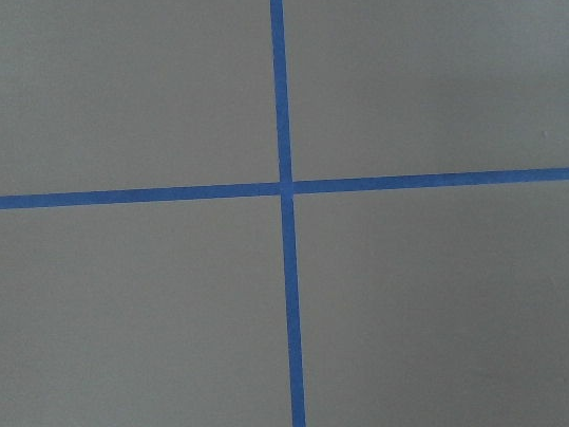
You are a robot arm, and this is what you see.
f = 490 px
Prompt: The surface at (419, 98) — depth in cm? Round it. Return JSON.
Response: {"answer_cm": 39}

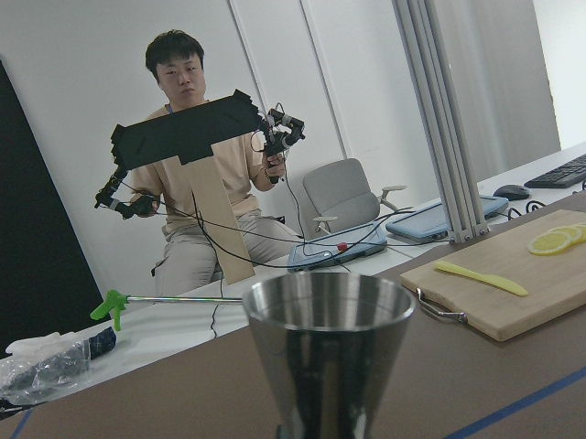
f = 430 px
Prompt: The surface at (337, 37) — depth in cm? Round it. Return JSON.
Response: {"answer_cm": 265}

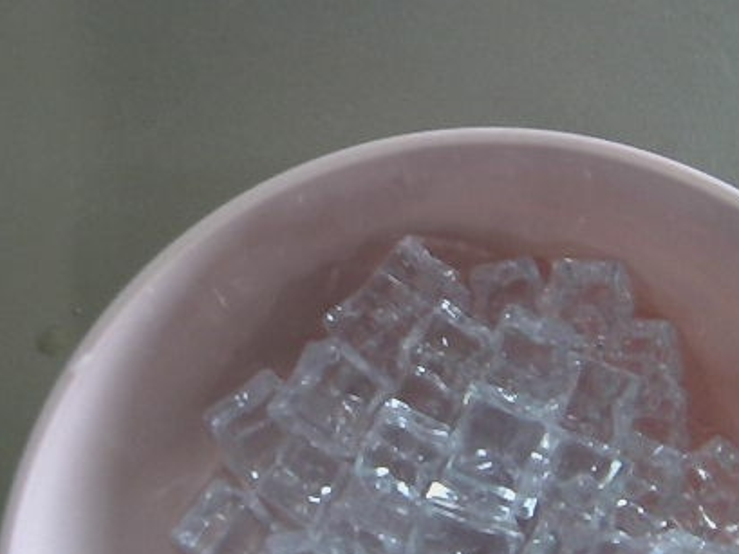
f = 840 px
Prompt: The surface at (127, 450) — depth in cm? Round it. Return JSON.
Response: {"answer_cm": 20}

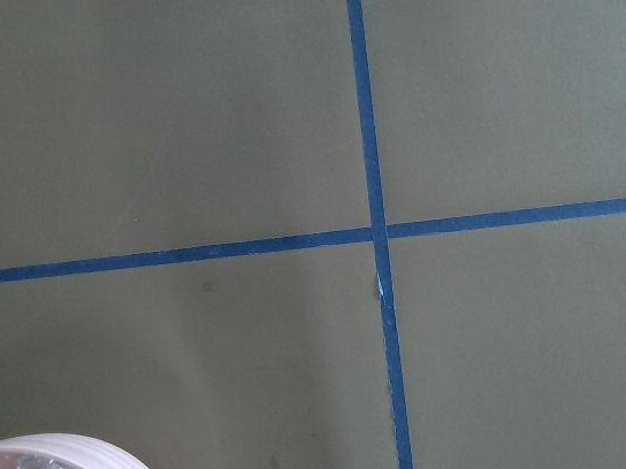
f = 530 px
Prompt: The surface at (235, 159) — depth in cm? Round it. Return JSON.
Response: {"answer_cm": 39}

